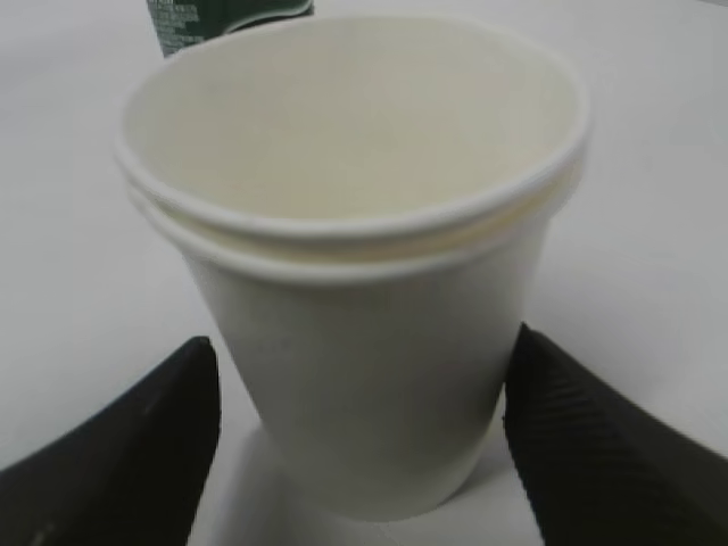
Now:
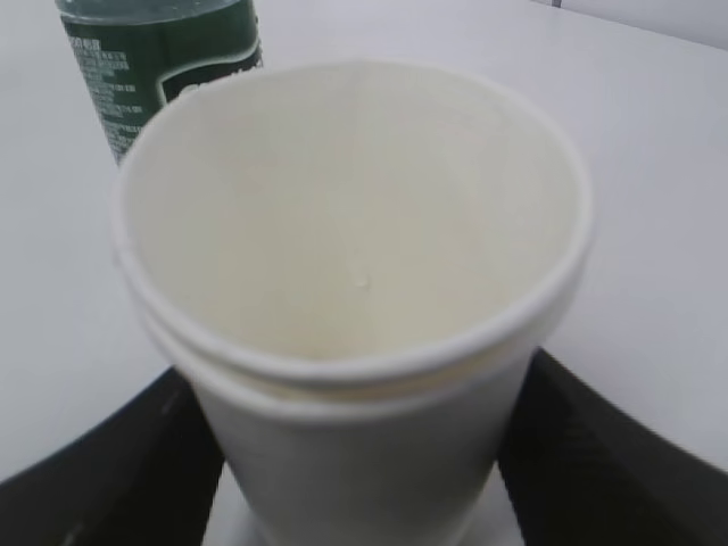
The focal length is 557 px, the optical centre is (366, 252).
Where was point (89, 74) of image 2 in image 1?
[161, 27]
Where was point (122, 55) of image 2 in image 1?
[193, 7]
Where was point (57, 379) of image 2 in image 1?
[134, 298]
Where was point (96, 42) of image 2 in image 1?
out of view
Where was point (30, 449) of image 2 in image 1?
[115, 352]
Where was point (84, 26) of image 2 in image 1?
out of view
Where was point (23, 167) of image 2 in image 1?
[88, 127]
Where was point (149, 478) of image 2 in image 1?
on the gripper
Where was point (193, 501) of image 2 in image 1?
on the gripper
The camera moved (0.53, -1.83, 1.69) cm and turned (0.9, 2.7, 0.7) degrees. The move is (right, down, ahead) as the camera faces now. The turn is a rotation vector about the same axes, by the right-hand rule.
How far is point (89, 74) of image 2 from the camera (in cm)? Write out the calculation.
Match in image 1: (161, 27)
Lens distortion: small
Without the rotation = (161, 27) rotated by (-0.9, -2.7, -0.7) degrees = (129, 36)
Parallax in x = 129 - 89 = 40 px
Pixels from centre = 129 - 366 = -237 px
Depth = (focal length * move right - pixels from centre * move ahead) / parallax = (557 * 0.53 - (-237) * 1.69) / 40 = (295.21 - (-400.53)) / 40 = 695.74 / 40 = 17.4 cm
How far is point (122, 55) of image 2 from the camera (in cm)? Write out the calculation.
Match in image 1: (193, 7)
Lens distortion: small
Without the rotation = (193, 7) rotated by (-0.9, -2.7, -0.7) degrees = (162, 16)
Parallax in x = 162 - 122 = 40 px
Pixels from centre = 162 - 366 = -204 px
Depth = (focal length * move right - pixels from centre * move ahead) / parallax = (557 * 0.53 - (-204) * 1.69) / 40 = (295.21 - (-344.76)) / 40 = 639.97 / 40 = 16.0 cm
